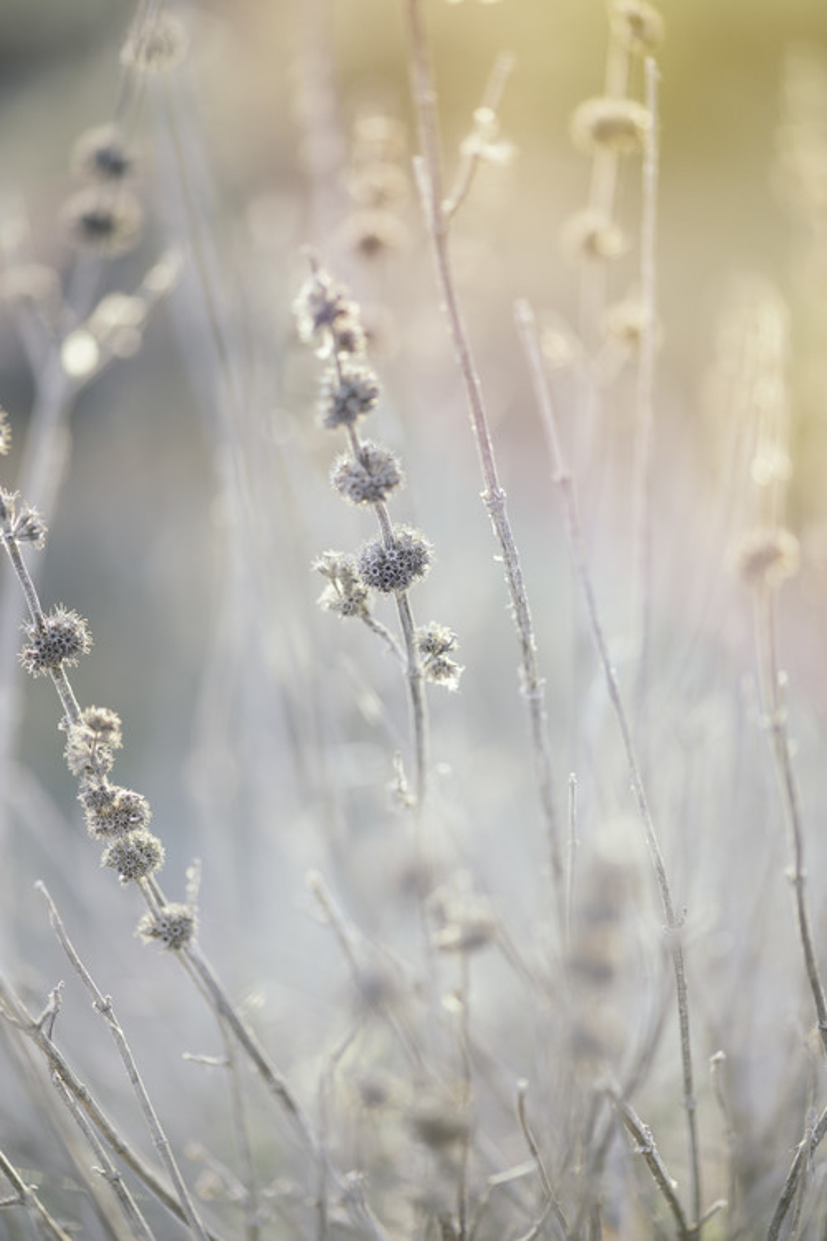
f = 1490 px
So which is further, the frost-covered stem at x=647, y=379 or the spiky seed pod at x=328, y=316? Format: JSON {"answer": "frost-covered stem"}
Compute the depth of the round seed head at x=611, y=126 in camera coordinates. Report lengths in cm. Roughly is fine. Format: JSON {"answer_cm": 34}
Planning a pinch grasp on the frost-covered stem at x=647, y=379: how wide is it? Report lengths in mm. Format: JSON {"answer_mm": 3}
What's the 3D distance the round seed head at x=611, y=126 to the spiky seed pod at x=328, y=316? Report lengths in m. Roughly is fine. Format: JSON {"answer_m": 0.12}
